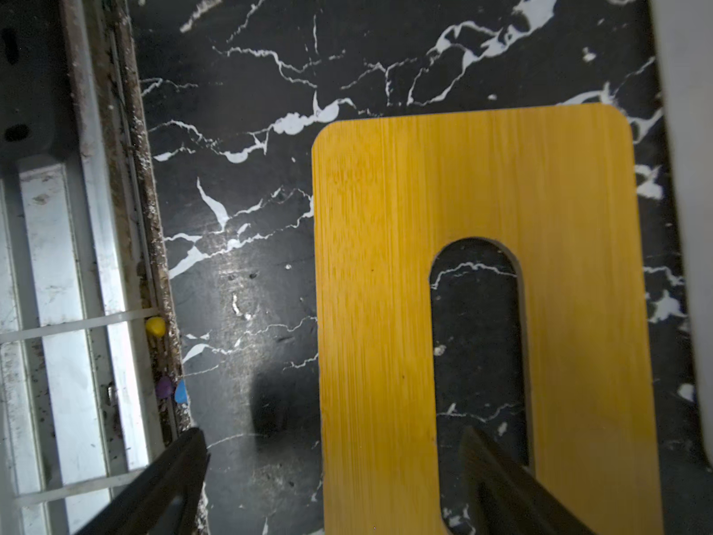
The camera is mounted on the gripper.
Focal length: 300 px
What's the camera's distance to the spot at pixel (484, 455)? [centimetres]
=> The z-distance from the camera to the spot at pixel (484, 455) is 8.9 cm.
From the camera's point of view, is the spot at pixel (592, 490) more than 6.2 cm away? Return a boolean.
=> True
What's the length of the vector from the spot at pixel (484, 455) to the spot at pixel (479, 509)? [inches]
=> The straight-line distance between the spot at pixel (484, 455) and the spot at pixel (479, 509) is 0.6 in.
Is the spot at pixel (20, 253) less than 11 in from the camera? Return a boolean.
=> True
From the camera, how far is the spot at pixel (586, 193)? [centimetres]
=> The spot at pixel (586, 193) sits 12.5 cm from the camera.
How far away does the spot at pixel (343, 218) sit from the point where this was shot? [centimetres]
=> The spot at pixel (343, 218) is at a depth of 12.1 cm.
